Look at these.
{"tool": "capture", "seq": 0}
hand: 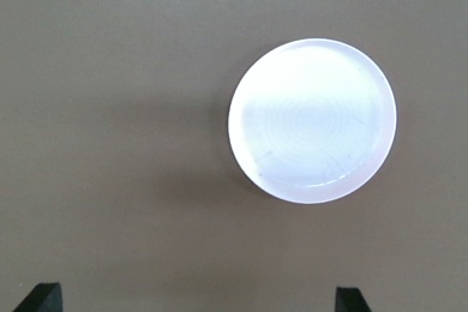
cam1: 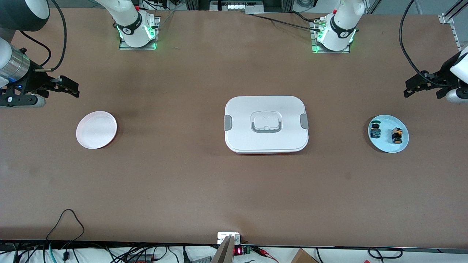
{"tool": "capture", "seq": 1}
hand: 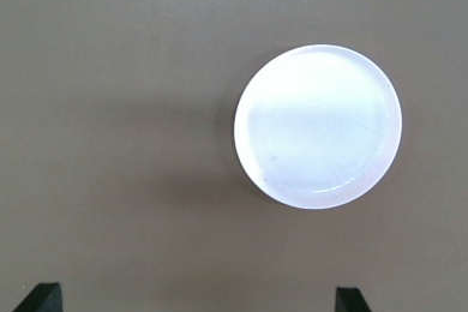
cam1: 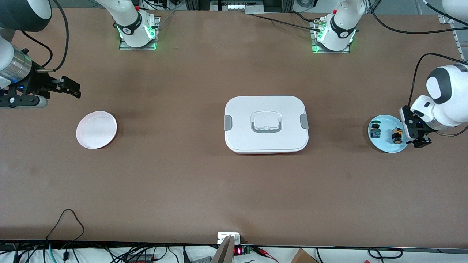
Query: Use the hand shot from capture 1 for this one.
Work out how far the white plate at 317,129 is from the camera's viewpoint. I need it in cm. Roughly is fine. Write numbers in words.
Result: Fifty-two centimetres.
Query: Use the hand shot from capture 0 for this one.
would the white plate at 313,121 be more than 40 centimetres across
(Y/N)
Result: N.
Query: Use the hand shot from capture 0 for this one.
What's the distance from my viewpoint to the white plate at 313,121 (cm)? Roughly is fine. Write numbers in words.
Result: Fifty-two centimetres.
